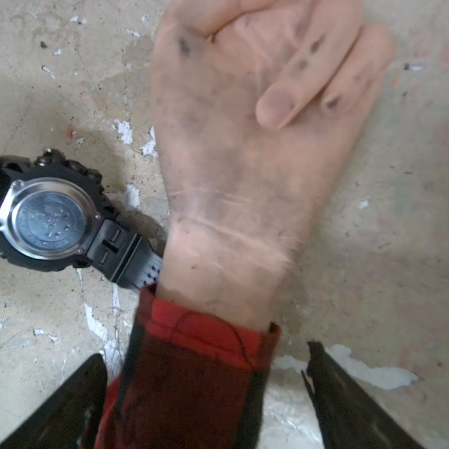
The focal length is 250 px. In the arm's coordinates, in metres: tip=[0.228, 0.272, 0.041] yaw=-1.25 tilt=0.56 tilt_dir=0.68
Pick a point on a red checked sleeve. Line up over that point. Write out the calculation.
Red checked sleeve: at (184, 398)
Spot straight below the gripper: (207, 367)
Gap right in the image ≈ -0.003 m
Gap up in the image ≈ -0.001 m
Image right, in the arm's axes = (cos(yaw), sin(yaw)) = (cos(-1.25), sin(-1.25)) = (0.315, -0.949)
Image up, in the arm's axes = (-sin(yaw), cos(yaw)) = (0.949, 0.315)
Move = gap right × image right + gap up × image up = -0.003 × (0.315, -0.949) + (-0.001) × (0.949, 0.315) = (-0.002, 0.003) m
Goal = tip + move = (0.228, 0.272) + (-0.002, 0.003) = (0.226, 0.275) m
Distance to move = √((-0.002)² + 0.003²) = 0.004 m
Already lined up (within 0.02 m)? 0.004 < 0.02, so yes
